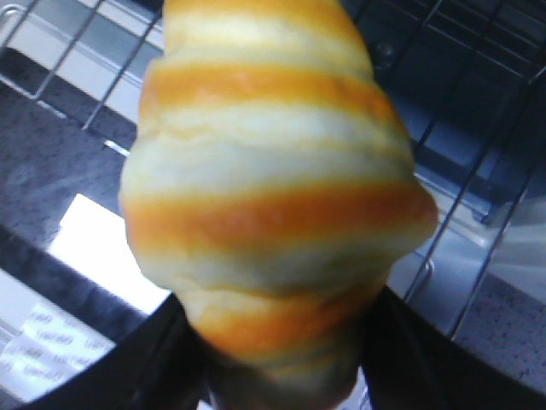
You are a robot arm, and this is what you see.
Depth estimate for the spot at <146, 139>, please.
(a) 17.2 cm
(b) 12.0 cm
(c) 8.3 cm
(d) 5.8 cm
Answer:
c
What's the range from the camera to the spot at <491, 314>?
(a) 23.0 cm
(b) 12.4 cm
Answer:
a
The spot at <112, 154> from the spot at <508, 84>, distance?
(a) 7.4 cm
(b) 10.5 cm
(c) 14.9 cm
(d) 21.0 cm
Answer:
d
